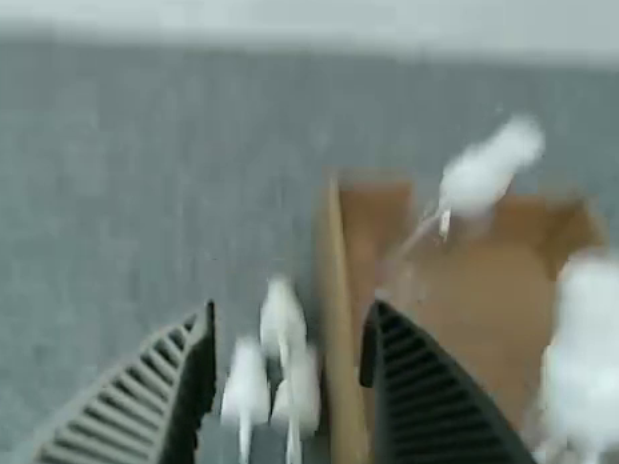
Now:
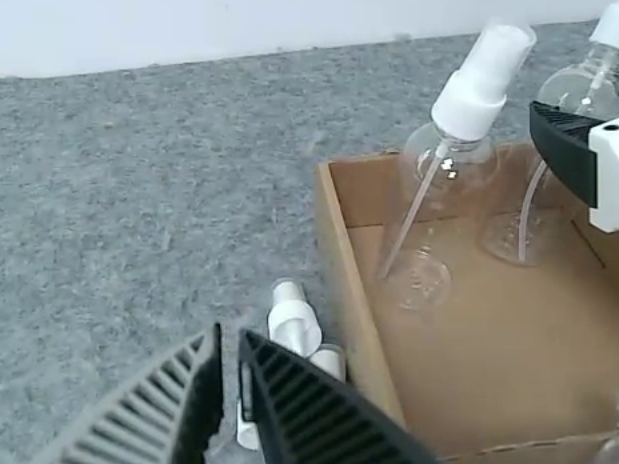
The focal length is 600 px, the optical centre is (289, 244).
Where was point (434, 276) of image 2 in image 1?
[410, 295]
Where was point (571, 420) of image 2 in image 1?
hidden
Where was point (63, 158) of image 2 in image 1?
[80, 120]
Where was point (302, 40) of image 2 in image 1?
[323, 33]
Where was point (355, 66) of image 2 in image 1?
[370, 70]
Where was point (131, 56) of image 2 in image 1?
[155, 21]
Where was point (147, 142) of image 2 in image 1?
[162, 116]
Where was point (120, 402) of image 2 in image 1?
on the gripper
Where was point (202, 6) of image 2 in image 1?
out of view
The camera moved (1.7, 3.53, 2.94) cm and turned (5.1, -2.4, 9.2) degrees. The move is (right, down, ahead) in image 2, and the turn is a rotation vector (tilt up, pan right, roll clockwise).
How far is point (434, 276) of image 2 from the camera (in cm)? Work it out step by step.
In image 1: (410, 295)
Lens distortion: small
With the camera's turn undone = (410, 295) rotated by (-5.1, 2.4, -9.2) degrees = (449, 327)
Disparity in y = 327 - 276 = 51 px
Pixels from centre = 327 - 244 = 83 px
Depth = (focal length * move down - pixels from centre * move ahead) / disparity = (600 * 3.53 - 83 * 2.94) / 51 = (2118 - 244.02) / 51 = 1873.98 / 51 = 36.7 cm
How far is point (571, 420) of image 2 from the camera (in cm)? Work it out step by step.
In image 1: hidden, so can't triangulate
Depth: about 30.6 cm
